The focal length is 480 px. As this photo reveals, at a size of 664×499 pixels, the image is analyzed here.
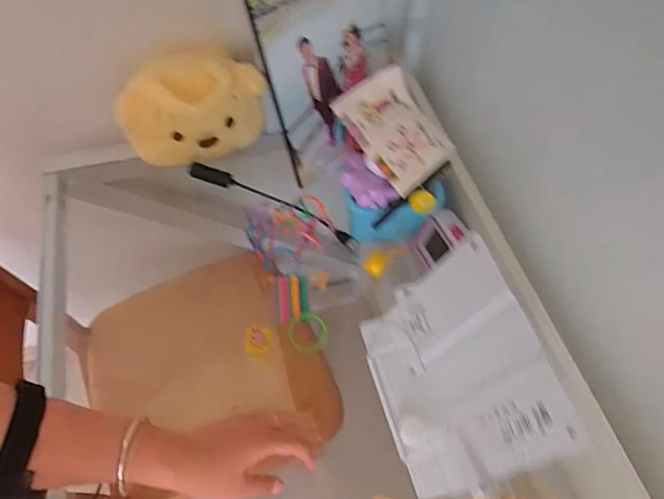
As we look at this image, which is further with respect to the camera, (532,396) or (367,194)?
(367,194)

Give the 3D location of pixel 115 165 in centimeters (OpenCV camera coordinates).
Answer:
(-32.8, -12.7, 71.9)

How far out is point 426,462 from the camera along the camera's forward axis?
50.3 centimetres

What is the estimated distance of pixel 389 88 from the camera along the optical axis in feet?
1.862

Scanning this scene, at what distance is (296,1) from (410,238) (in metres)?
0.325

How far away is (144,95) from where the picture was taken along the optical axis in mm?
592

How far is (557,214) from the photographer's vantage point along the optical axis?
2.964 ft

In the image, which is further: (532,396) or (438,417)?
(438,417)

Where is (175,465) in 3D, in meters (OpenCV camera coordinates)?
(-0.133, 0.183, 0.404)

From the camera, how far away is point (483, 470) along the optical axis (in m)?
0.460

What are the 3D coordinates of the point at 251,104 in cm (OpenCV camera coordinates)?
(-11.4, -20.6, 67.5)

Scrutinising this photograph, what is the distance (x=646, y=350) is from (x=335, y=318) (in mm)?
736

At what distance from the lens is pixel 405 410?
1.750 ft

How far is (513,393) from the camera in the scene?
1.430 feet

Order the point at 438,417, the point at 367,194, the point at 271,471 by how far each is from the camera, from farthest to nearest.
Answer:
the point at 271,471 > the point at 367,194 > the point at 438,417

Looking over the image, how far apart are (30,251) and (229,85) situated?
1.398 ft

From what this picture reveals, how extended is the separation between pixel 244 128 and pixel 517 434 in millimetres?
521

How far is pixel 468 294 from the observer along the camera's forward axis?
1.593ft

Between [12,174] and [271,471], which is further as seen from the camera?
[271,471]

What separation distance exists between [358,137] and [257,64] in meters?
0.182

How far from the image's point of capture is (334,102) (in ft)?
1.820

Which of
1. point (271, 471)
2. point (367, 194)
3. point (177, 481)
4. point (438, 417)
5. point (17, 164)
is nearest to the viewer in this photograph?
point (177, 481)

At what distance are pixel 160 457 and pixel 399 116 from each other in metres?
0.449
